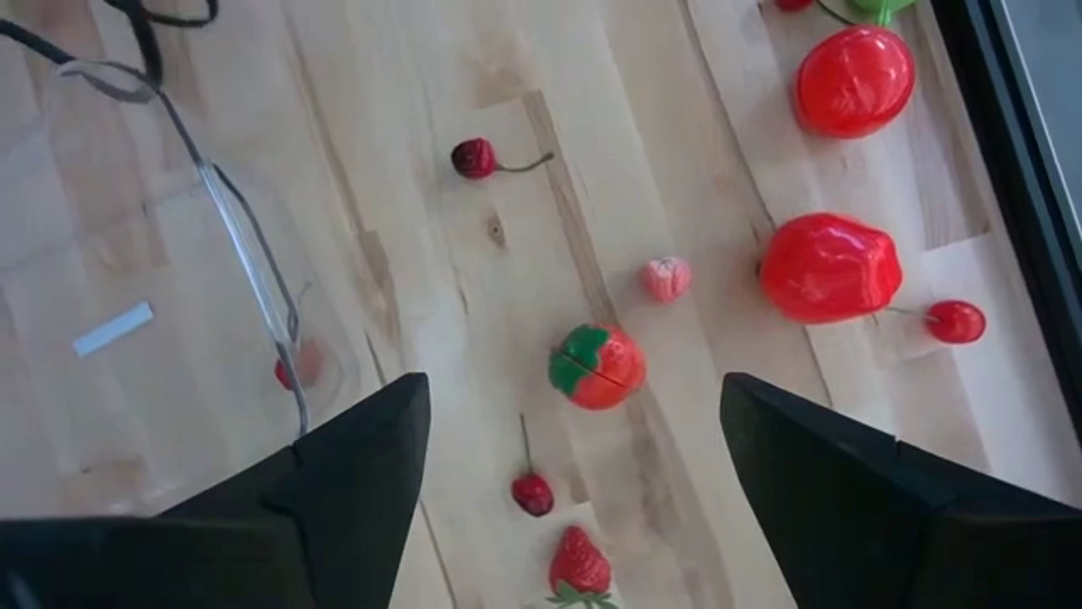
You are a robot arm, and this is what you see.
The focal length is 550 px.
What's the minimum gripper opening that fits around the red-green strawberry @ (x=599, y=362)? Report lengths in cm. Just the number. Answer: 4.2
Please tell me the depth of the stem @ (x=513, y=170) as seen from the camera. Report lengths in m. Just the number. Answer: 0.303
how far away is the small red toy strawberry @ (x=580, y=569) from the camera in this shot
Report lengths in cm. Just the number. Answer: 27.4
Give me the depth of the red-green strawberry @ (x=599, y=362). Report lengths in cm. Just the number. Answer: 26.0
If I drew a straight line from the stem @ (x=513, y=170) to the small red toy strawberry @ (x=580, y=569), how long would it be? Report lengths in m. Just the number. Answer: 0.211
